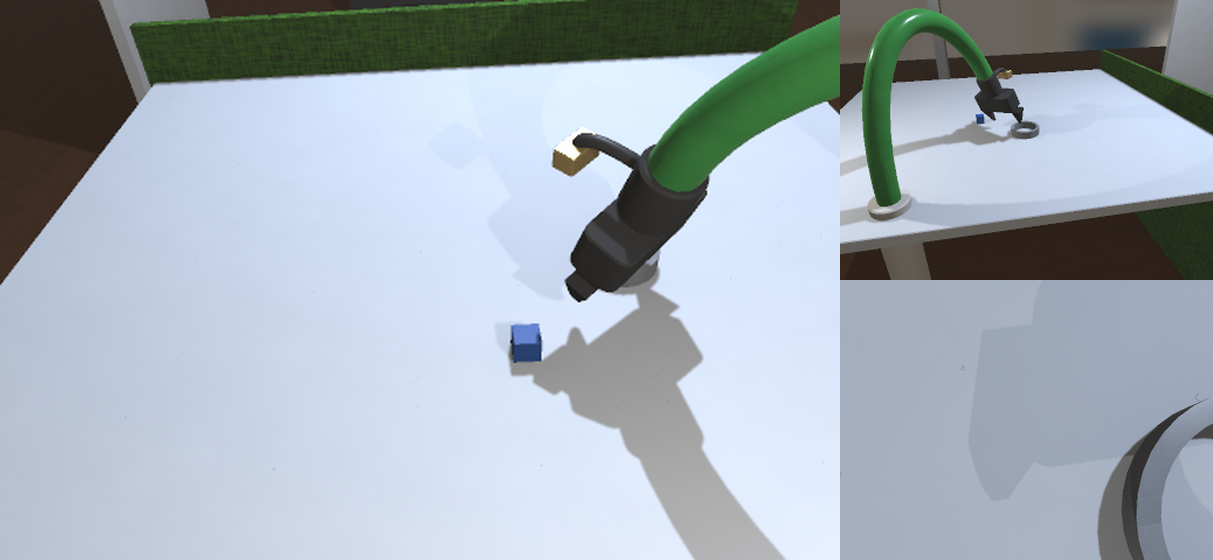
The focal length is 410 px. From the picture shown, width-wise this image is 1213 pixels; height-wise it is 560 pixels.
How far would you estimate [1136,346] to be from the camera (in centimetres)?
17.6

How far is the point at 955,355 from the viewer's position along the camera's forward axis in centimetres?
17.6

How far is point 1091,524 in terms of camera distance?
16.6 centimetres

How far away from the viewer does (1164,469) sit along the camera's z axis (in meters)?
0.145

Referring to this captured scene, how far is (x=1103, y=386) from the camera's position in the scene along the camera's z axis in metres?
0.174

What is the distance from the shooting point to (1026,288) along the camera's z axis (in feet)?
0.588

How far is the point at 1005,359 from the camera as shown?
0.575ft

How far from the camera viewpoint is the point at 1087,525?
0.545 ft

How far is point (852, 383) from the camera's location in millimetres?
174
